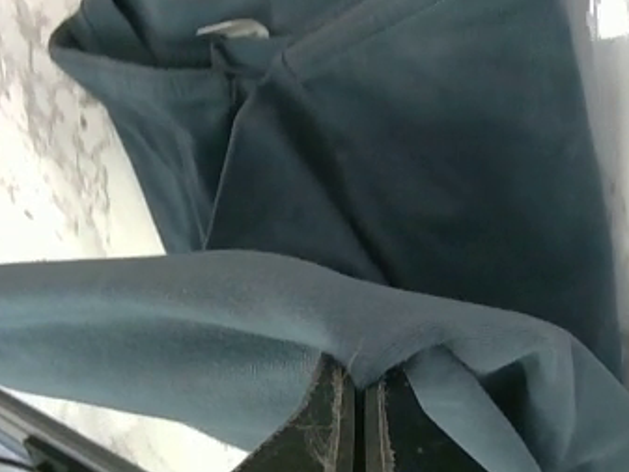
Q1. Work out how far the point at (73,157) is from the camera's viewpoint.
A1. 16.4 inches, roughly.

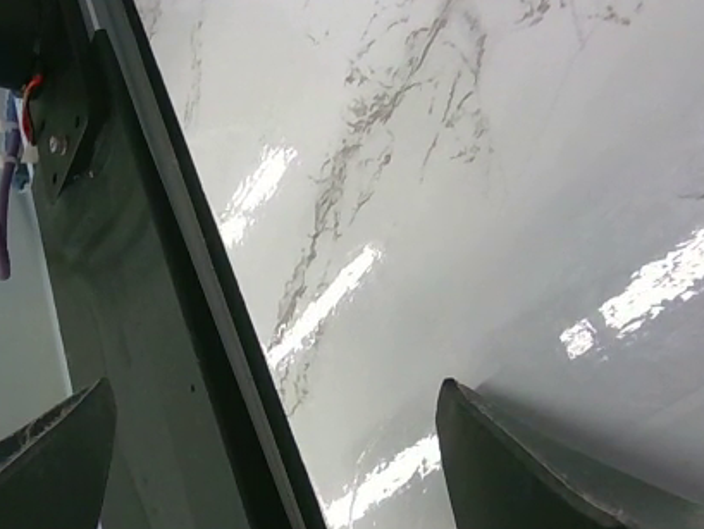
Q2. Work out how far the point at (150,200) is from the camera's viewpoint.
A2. 10.9 inches, roughly.

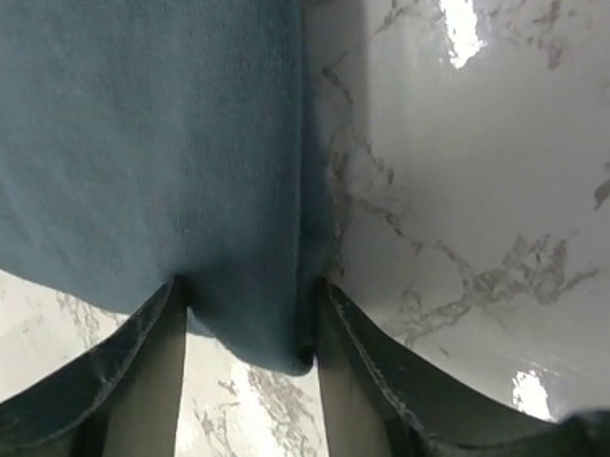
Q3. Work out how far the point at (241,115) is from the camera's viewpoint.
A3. 4.8 inches, roughly.

